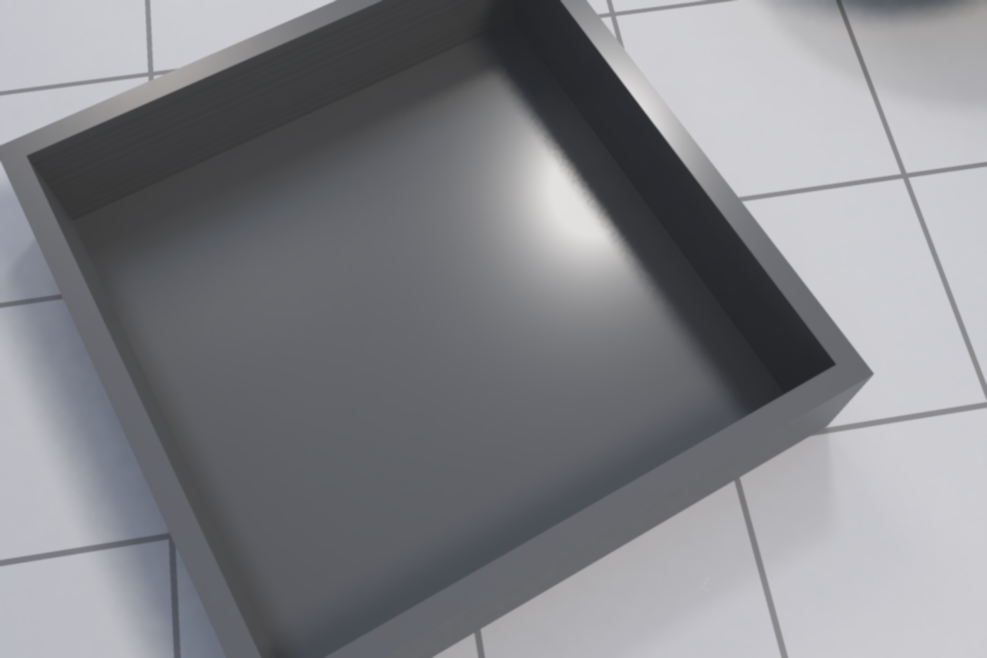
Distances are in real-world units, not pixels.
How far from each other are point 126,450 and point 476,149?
0.10m

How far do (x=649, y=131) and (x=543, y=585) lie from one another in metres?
0.09

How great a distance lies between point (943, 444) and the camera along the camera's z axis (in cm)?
21.7

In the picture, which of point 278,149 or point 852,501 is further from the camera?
point 278,149

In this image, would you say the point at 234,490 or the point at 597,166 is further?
the point at 597,166

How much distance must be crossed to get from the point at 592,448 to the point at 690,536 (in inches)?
1.00

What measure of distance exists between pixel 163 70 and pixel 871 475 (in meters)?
0.18

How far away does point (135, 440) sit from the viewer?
0.610 feet

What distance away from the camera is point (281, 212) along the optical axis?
234mm

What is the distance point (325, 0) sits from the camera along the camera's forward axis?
26.2 centimetres

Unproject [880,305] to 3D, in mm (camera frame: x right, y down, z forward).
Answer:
(83, -5, 229)

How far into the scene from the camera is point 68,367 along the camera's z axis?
22.2 centimetres

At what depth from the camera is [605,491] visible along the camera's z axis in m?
0.21

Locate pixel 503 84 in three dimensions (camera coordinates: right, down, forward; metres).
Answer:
(0.002, -0.057, 0.248)

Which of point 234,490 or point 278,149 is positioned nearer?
point 234,490

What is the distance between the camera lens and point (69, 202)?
0.23 metres

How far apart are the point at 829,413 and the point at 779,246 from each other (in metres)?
0.05

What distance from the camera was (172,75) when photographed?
0.713 feet

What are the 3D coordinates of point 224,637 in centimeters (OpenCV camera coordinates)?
(-4.3, 5.0, 17.2)

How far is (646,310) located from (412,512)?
64mm

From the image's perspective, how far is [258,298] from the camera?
0.740 feet
